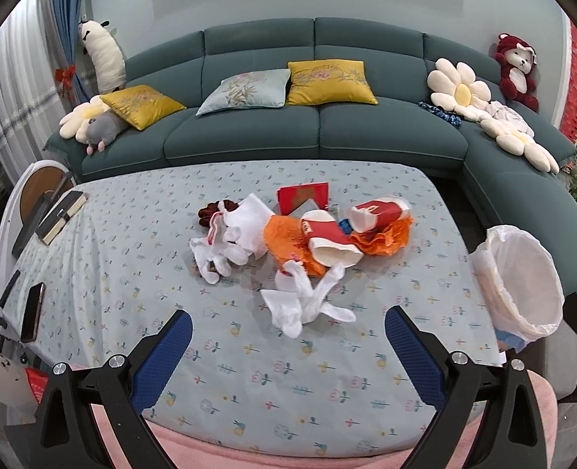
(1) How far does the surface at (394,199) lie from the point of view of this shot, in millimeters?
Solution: I'd estimate 365 millimeters.
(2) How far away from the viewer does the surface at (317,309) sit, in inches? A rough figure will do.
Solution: I'd say 11 inches.
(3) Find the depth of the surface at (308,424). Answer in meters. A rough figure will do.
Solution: About 0.21 meters from the camera.
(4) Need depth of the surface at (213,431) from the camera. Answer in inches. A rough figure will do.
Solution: The camera is 8 inches from the surface at (213,431).
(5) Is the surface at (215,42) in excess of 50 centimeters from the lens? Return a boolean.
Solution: true
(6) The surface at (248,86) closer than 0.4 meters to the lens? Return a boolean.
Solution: false
